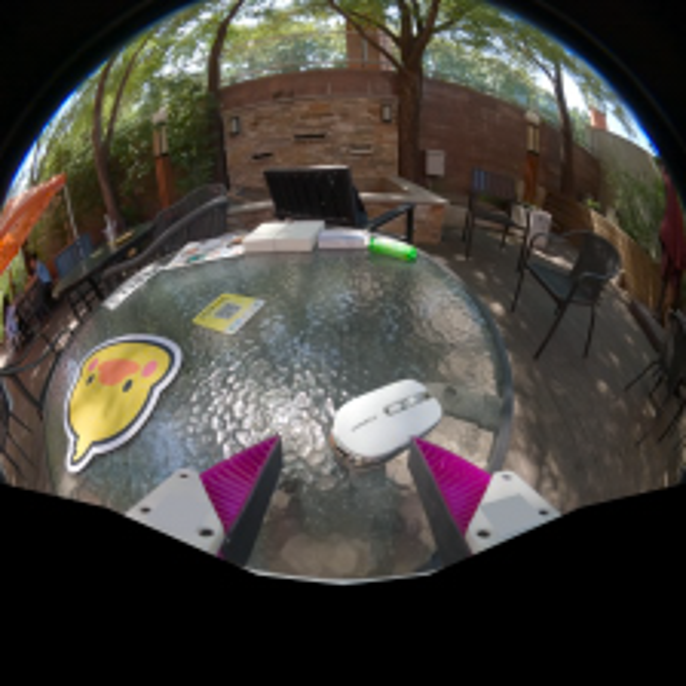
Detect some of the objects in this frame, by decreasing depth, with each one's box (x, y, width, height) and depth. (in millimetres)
1. black metal chair: [462, 168, 65, 92], 2092 mm
2. black metal chair: [263, 165, 150, 80], 922 mm
3. black metal chair: [101, 184, 129, 110], 753 mm
4. white box: [318, 230, 53, 18], 516 mm
5. white box: [242, 224, 43, 30], 508 mm
6. white box: [273, 220, 52, 31], 507 mm
7. green bottle: [368, 236, 48, 24], 486 mm
8. white computer mouse: [331, 380, 110, 86], 204 mm
9. white box: [466, 472, 94, 82], 70 mm

